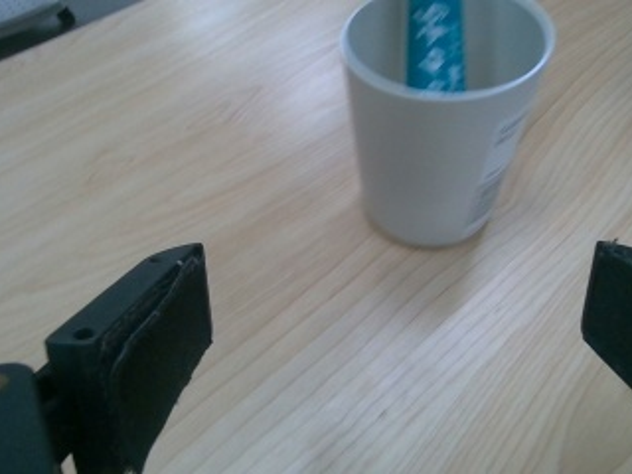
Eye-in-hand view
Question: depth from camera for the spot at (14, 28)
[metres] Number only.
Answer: 1.512

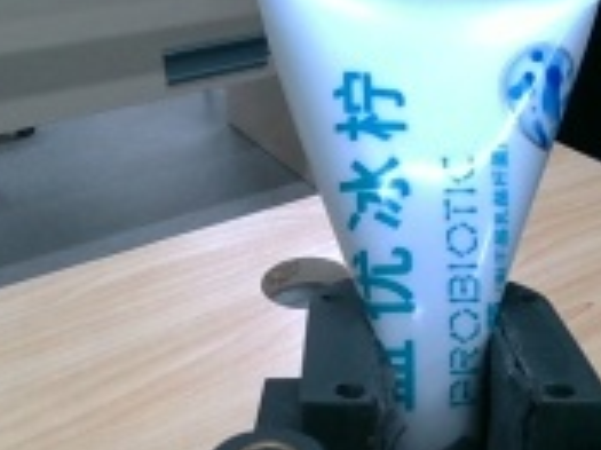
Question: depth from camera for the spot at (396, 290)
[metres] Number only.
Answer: 0.088

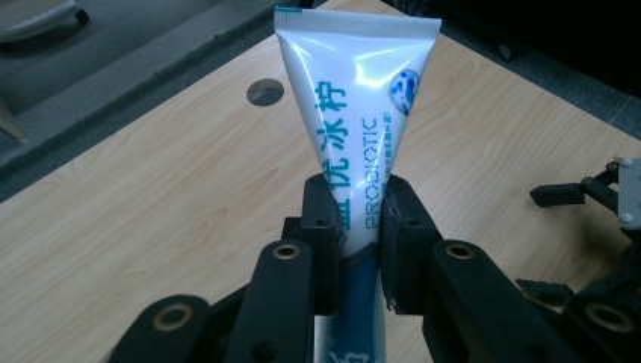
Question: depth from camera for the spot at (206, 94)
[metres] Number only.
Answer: 0.436

